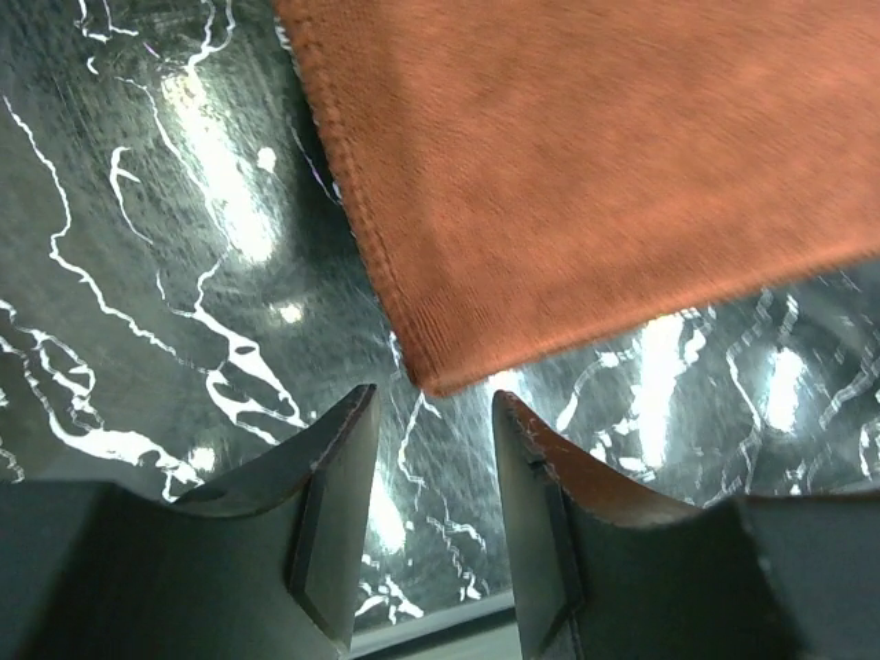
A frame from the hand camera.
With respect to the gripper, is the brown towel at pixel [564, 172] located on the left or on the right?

right

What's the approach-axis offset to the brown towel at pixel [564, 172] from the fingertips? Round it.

~5 centimeters

